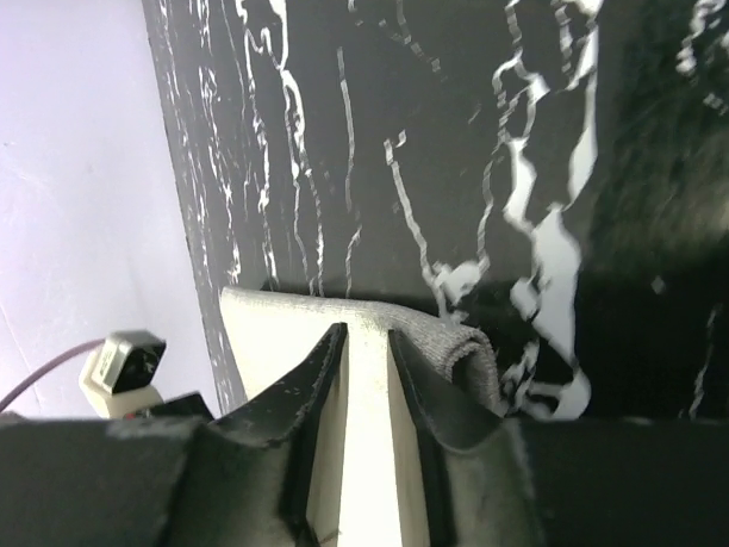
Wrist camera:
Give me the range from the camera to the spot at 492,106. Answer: 101 mm.
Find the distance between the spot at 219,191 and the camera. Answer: 355 mm.
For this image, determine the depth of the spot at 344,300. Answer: 185 mm.
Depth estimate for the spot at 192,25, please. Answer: 317 mm.
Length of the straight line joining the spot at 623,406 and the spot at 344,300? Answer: 114 mm.
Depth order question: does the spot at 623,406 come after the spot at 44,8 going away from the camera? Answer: Nope.
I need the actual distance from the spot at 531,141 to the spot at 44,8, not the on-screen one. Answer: 584 mm.
